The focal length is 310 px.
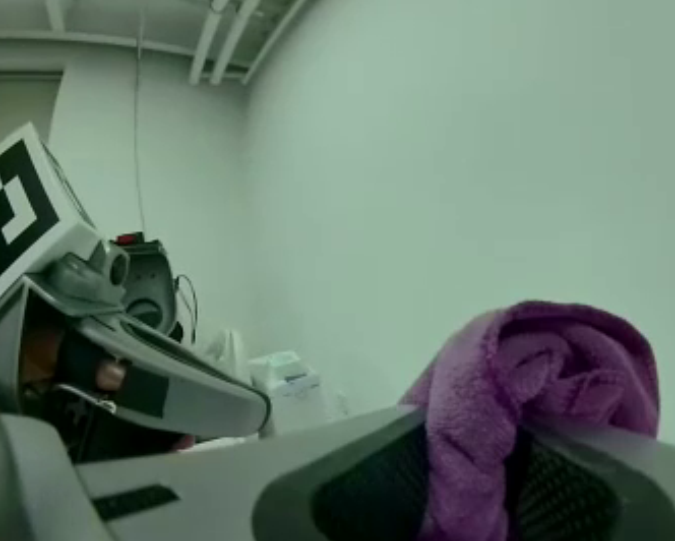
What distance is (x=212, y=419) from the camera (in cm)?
15.1

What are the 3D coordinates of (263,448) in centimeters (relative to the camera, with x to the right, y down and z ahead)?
(-2.2, 4.5, 7.9)

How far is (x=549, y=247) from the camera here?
0.549 meters

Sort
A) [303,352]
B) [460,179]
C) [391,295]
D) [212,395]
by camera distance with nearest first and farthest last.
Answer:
[212,395], [460,179], [391,295], [303,352]

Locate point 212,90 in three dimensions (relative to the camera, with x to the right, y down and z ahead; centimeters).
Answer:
(-115.0, -146.0, 250.9)

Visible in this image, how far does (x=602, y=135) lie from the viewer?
16.42 inches

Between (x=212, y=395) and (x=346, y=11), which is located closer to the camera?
(x=212, y=395)

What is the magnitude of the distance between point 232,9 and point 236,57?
0.643 meters

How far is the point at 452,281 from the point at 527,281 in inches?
9.12

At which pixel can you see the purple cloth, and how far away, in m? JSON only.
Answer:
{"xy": [503, 436], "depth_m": 0.077}

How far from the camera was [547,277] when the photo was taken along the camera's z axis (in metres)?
0.559

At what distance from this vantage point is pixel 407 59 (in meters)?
0.905

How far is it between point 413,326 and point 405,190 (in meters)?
0.439

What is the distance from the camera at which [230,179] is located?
8.354 feet

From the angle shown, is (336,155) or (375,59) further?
(336,155)

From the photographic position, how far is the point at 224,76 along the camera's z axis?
8.007ft

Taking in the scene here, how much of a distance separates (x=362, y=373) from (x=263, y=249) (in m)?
1.218

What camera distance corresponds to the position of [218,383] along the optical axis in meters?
0.153
